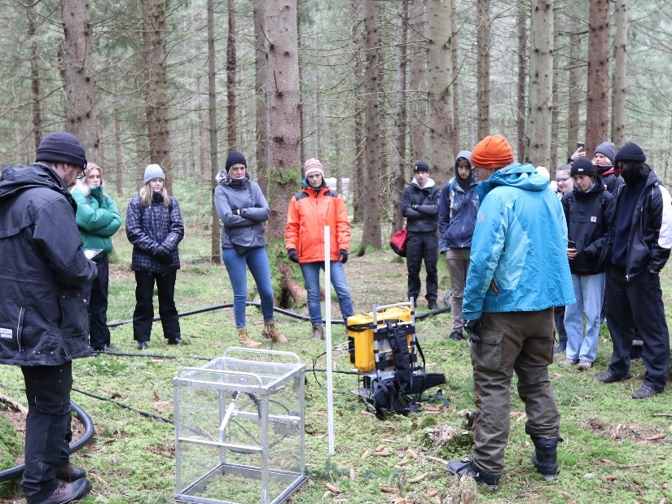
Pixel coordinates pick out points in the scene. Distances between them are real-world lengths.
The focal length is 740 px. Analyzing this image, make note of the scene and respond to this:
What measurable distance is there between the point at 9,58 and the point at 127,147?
14396mm

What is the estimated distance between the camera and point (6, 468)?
4.59 metres

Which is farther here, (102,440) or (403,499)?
(102,440)

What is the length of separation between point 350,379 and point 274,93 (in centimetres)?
456

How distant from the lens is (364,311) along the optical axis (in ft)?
34.7

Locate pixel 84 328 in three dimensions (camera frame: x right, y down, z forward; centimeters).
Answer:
(-145, 45, 434)

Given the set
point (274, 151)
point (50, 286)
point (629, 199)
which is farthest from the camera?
point (274, 151)

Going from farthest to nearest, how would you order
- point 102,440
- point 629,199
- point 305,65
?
point 305,65, point 629,199, point 102,440

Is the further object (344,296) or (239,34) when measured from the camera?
(239,34)

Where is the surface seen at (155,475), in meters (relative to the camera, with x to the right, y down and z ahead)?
(-1.20, 1.50, 4.95)

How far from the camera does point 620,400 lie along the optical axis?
6.29 m

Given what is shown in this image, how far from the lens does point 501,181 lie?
183 inches

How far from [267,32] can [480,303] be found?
6.76 meters

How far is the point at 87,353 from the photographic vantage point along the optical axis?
13.9 ft

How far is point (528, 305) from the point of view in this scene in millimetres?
4497

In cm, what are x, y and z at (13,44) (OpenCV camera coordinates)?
(-929, -598, 2229)

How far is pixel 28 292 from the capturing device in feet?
13.4

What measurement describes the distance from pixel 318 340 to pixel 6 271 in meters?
5.03

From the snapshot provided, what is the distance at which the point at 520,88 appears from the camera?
22131mm

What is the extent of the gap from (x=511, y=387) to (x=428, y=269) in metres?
4.08

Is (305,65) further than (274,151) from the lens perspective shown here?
Yes

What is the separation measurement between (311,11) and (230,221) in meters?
16.6

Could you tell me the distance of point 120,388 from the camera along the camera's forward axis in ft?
22.1
